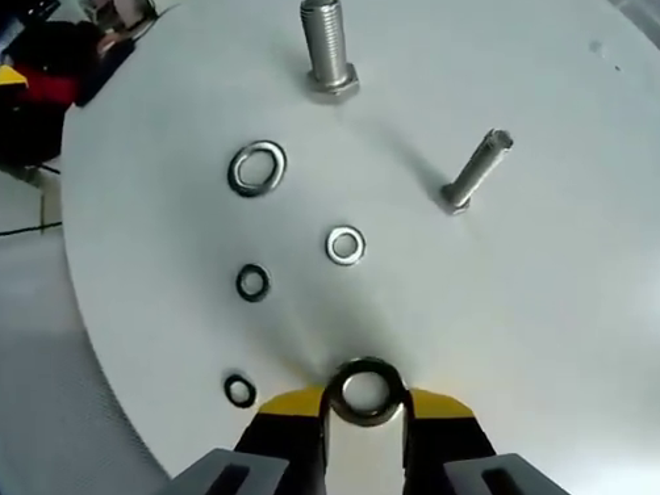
How far back from the lens is the point at (x=212, y=175), in cm? Round it. Answer in JSON.
Answer: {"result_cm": 15}
Check which of the point at (x=480, y=412) and the point at (x=180, y=412) is farther from the camera. Answer in JSON.
Answer: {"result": "point at (x=180, y=412)"}
Find the depth of the point at (x=493, y=313). (in cm) Round it. Answer in JSON.
Answer: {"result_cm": 12}
Need depth of the point at (x=221, y=166) from the camera. (in cm) Round it. Answer in JSON.
Answer: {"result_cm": 15}
How far away from the viewer does the point at (x=406, y=385) sit, in cm? Round it. Answer in JSON.
Answer: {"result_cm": 12}
Estimate the camera's range to the point at (x=450, y=247). (in cm) Round it. Answer in JSON.
Answer: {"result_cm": 13}
